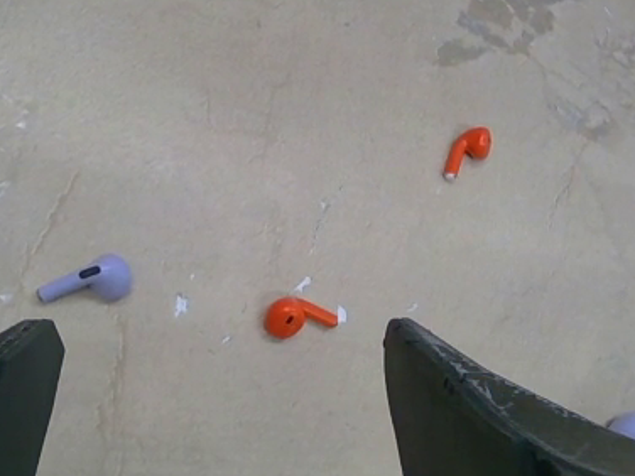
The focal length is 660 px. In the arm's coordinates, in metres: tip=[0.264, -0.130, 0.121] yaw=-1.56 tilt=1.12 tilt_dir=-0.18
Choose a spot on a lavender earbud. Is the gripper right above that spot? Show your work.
Lavender earbud: pixel (105, 275)
Where the gripper would land: (121, 360)
Error right in the image ≈ -0.010 m
Error up in the image ≈ 0.028 m
Image right, in the arm's axes = (cos(yaw), sin(yaw)) = (cos(-1.56), sin(-1.56)) = (0.011, -1.000)
Image up, in the arm's axes = (-sin(yaw), cos(yaw)) = (1.000, 0.011)
Move = error right × image right + error up × image up = -0.010 × (0.011, -1.000) + 0.028 × (1.000, 0.011) = (0.028, 0.010) m
Goal = tip + move = (0.264, -0.130) + (0.028, 0.010) = (0.292, -0.120) m
Length of the move = √(0.028² + 0.010²) = 0.030 m
Lined up (within 0.02 m)? 0.030 ≥ 0.02, so no
